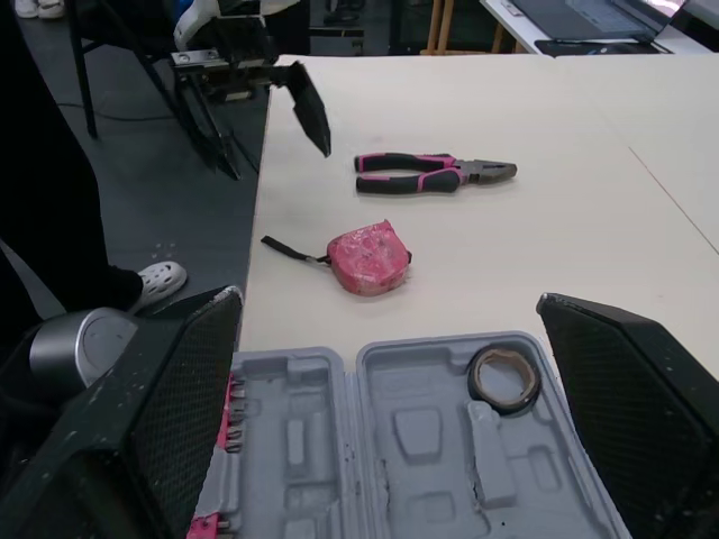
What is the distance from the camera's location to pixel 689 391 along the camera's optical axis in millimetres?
61

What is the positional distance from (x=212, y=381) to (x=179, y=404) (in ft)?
0.052

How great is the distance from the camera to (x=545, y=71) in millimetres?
581

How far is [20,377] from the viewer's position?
0.321 m

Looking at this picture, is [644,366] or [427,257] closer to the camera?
[644,366]

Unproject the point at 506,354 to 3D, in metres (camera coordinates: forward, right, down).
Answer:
(0.280, 0.093, 0.054)

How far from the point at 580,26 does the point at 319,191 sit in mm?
794

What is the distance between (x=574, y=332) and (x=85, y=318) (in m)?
0.374

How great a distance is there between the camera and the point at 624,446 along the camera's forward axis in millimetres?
73

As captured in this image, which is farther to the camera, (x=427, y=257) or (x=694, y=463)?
(x=427, y=257)

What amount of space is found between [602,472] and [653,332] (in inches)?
1.12

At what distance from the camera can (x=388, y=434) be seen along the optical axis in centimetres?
25.2

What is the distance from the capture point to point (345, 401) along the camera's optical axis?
256 millimetres

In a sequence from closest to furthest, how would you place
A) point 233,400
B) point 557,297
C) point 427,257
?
point 557,297 < point 233,400 < point 427,257

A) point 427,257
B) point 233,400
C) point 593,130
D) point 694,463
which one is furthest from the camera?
point 593,130

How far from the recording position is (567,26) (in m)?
0.880

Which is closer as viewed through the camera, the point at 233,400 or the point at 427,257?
the point at 233,400

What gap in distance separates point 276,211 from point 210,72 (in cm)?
12.6

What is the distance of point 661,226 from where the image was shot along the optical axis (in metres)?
0.384

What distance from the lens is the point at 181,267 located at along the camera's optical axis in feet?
3.834

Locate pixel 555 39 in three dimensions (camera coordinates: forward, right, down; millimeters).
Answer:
(844, 379, -450)

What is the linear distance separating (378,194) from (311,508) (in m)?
0.271

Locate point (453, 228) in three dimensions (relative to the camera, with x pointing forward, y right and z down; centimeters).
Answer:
(37.8, 7.9, -3.6)
